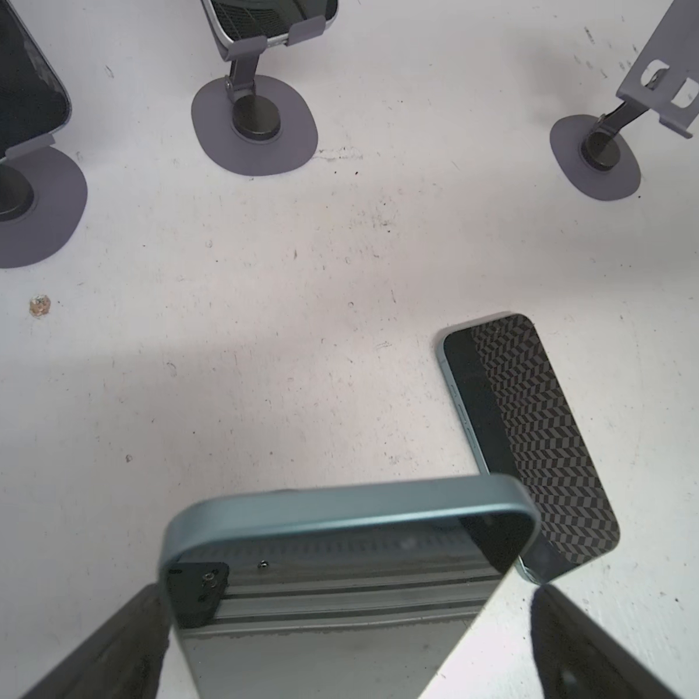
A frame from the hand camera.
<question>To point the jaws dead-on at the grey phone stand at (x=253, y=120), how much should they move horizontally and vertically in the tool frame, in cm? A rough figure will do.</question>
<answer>Left by 6 cm / up by 12 cm.</answer>
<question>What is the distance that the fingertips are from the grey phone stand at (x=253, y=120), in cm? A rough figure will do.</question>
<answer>Approximately 29 cm.</answer>
